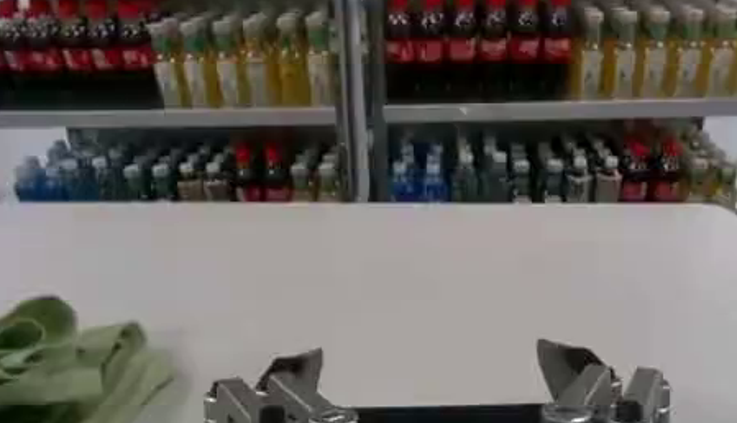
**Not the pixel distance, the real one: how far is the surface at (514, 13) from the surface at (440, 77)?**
Around 21.6 cm

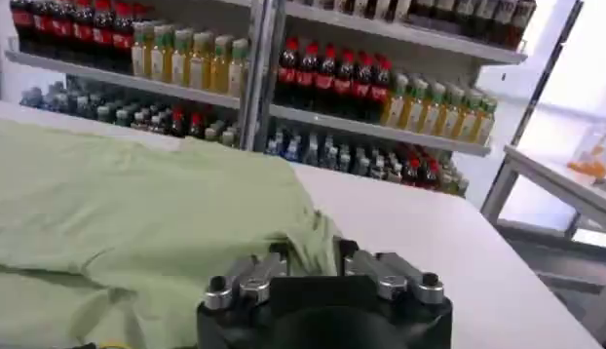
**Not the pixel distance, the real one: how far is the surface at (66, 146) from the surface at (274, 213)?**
Around 29.9 cm

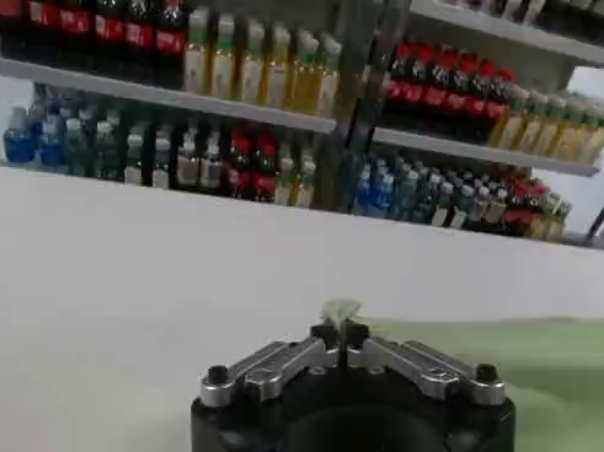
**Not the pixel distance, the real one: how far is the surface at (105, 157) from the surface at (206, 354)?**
Around 102.5 cm

